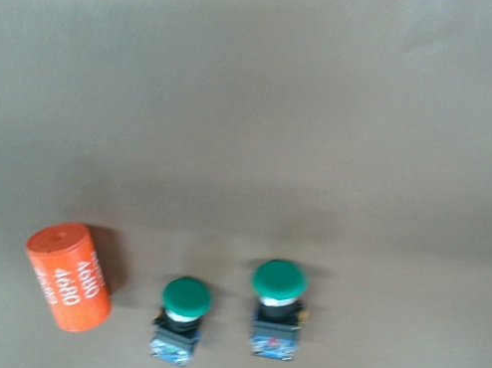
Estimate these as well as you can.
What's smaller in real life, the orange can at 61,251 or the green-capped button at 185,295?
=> the green-capped button
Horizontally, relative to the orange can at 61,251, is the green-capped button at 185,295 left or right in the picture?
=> right
